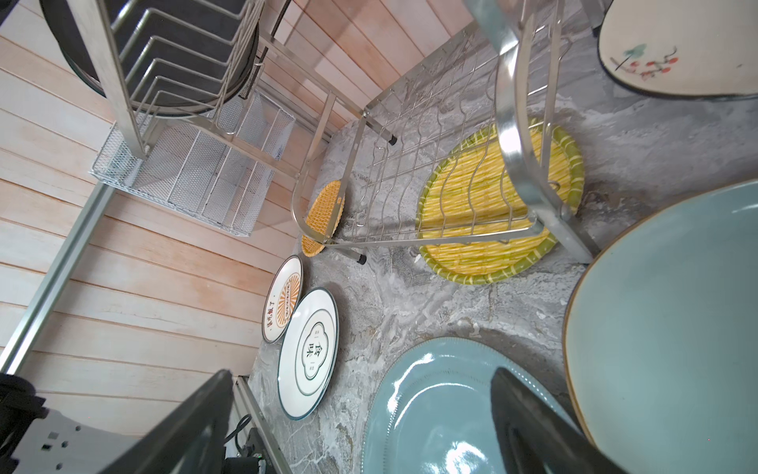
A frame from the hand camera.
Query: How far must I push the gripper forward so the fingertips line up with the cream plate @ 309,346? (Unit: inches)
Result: 11.2
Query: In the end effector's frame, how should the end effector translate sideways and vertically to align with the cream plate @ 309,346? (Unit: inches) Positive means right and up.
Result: (-3.5, -12.0)
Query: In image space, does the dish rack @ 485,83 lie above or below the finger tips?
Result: above
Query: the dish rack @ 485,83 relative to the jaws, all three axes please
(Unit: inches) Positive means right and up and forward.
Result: (7.2, 3.8, 14.2)
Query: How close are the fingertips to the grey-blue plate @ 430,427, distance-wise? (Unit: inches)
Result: 8.4
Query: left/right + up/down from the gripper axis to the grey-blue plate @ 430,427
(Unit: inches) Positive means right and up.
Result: (2.7, -7.2)
